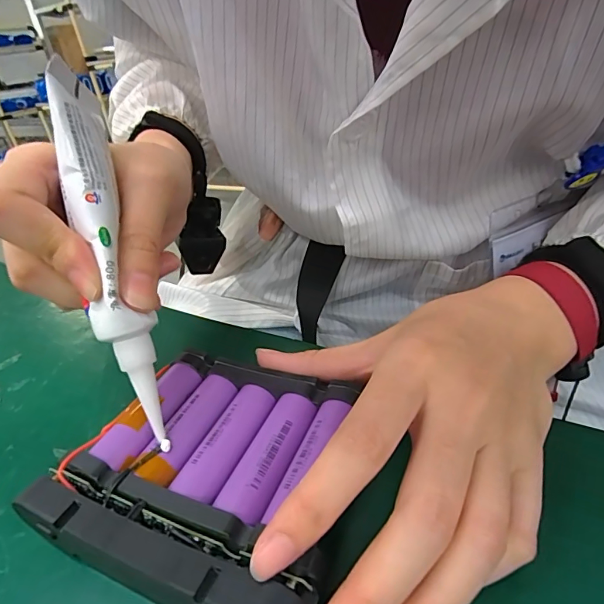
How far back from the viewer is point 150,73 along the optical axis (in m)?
0.337

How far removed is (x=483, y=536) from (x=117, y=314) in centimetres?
14.3

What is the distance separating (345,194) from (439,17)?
10.2 centimetres

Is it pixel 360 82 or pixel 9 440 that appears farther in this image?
pixel 9 440

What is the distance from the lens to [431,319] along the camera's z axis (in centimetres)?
18.6

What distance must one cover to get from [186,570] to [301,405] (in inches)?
3.08

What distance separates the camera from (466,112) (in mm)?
212

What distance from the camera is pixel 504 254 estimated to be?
27.1 centimetres

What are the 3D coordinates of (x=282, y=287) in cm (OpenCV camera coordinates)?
(-1.6, -1.2, 35.5)

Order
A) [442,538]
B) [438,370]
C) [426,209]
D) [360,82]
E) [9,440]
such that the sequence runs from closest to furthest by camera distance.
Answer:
1. [442,538]
2. [438,370]
3. [360,82]
4. [9,440]
5. [426,209]

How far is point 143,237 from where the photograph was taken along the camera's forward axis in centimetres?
18.0

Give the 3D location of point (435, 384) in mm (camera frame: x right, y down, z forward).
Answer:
(47, 29, 152)

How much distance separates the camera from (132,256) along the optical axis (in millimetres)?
176

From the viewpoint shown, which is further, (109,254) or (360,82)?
(360,82)

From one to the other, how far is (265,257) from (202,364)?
0.516ft

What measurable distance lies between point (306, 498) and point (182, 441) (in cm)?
8.0

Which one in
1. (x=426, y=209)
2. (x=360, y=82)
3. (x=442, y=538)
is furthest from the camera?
(x=426, y=209)

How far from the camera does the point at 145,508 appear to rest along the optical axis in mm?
158

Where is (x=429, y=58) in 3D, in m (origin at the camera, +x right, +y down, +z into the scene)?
(0.051, -0.097, 0.171)

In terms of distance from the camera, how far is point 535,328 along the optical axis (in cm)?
20.3

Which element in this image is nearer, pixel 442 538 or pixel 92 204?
pixel 442 538

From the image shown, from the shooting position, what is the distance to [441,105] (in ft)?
0.718

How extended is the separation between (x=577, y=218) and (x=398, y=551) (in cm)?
23.2
